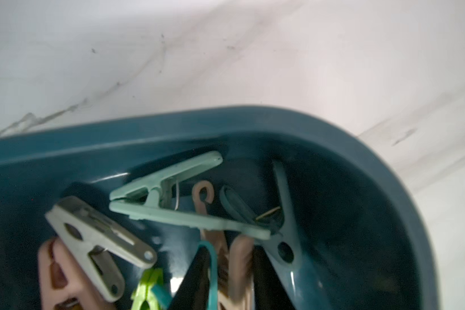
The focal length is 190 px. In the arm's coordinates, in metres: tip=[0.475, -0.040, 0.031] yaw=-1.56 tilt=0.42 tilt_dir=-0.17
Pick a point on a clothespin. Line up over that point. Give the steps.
Clothespin: at (91, 234)
Going straight down, the gripper lands at: (231, 258)
Gap right in the image ≈ -0.067 m
Gap up in the image ≈ 0.013 m
Image right, in the arm's axes = (cos(yaw), sin(yaw)) = (cos(-1.56), sin(-1.56)) = (0.011, -1.000)
Image up, in the arm's axes = (-sin(yaw), cos(yaw)) = (1.000, 0.011)
Move = gap right × image right + gap up × image up = -0.067 × (0.011, -1.000) + 0.013 × (1.000, 0.011) = (0.012, 0.067) m
Target = tip + move = (0.475, -0.040) + (0.012, 0.067) = (0.487, 0.027) m
Distance to move = √(0.012² + 0.067²) = 0.068 m
Already lined up (within 0.02 m)? 0.068 ≥ 0.02, so no
